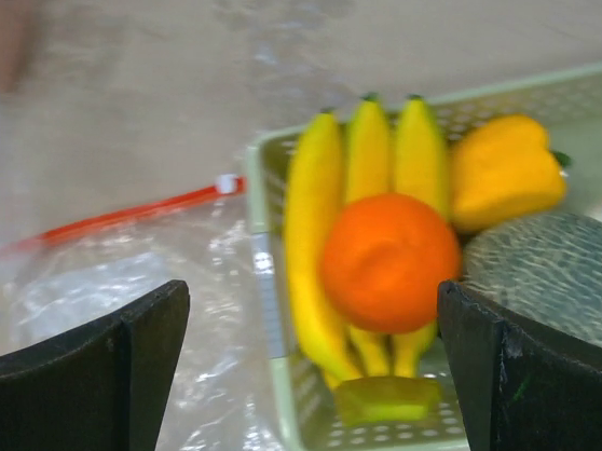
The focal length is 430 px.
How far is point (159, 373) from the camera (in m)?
0.123
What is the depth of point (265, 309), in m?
0.266
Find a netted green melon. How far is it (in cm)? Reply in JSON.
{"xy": [568, 288], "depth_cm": 19.6}
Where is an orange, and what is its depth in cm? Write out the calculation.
Pixel: (387, 261)
Edge pixels: (355, 325), (421, 202)
Size in the image = √((421 - 355)² + (325 - 202)²) = 140 px
Actual size ≈ 7.3 cm
Depth = focal length · actual size / size in the image = 430 · 7.3 / 140 = 22.4 cm
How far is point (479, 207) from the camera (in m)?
0.271
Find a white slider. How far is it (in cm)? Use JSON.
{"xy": [224, 185], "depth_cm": 33.0}
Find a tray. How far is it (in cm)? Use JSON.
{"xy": [276, 347], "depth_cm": 26.2}
